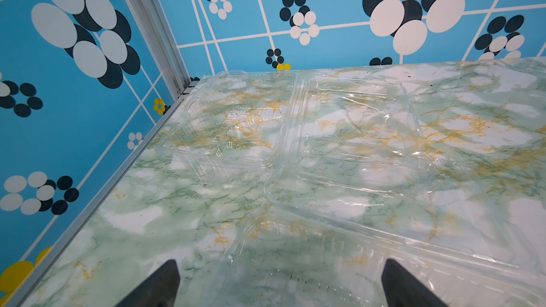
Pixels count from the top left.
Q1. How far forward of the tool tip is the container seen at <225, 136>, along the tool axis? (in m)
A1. Approximately 0.221 m.

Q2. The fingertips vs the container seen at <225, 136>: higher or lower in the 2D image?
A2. Lower.

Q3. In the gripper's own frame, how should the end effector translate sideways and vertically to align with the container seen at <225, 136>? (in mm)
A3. 73 mm to the left, then 30 mm down.

